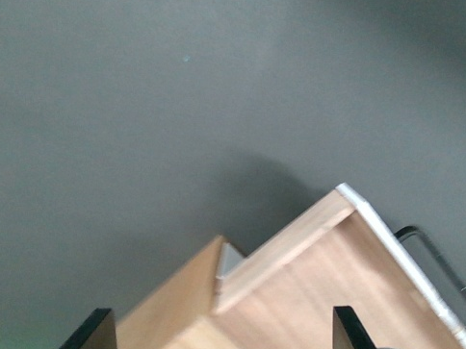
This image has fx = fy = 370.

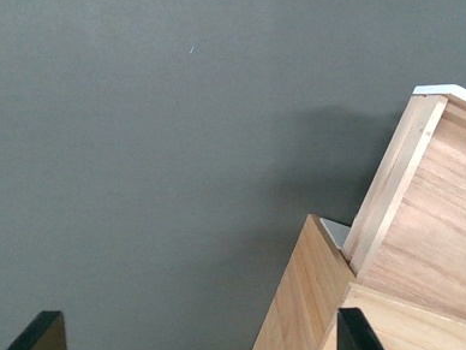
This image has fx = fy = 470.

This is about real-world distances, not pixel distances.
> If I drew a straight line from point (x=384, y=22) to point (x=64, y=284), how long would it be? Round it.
0.53 m
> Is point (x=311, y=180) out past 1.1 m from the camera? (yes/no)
no
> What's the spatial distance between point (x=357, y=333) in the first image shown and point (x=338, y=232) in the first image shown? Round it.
0.32 m
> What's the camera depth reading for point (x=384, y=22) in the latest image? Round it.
0.55 m
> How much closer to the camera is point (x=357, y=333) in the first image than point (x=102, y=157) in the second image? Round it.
0.47 m
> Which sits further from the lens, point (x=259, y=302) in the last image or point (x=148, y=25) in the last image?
point (x=259, y=302) in the last image
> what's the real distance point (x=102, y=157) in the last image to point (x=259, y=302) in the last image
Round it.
0.29 m
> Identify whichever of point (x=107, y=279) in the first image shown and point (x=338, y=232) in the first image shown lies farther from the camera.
point (x=107, y=279) in the first image shown
